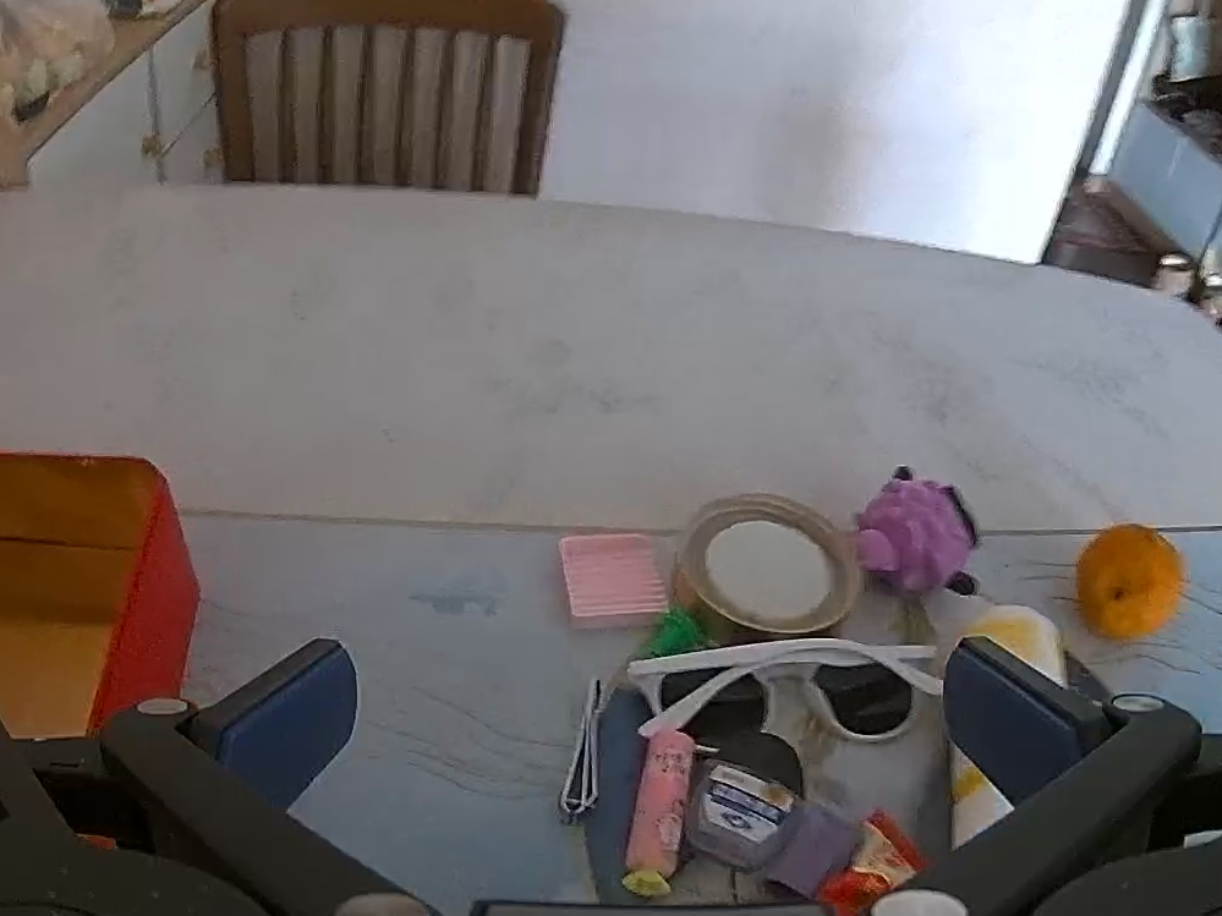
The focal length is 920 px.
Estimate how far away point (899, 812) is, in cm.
30.9
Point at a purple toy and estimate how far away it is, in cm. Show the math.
Position in the image: (914, 532)
Edge pixels: (904, 596), (927, 480)
Size in pixels = sqrt((927 - 904)^2 + (596 - 480)^2) = 118 px
Real size: about 5.0 cm
Distance from the camera = focal length * real size / size in pixels = 920 * 5.0 / 118 = 39.0 cm
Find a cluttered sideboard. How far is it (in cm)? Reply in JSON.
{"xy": [51, 18], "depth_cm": 60.9}
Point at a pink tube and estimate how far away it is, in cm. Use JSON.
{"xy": [663, 807], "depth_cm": 28.6}
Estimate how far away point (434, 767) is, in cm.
29.8
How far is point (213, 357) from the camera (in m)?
0.446
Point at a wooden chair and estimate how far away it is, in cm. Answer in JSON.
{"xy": [388, 86], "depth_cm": 109.6}
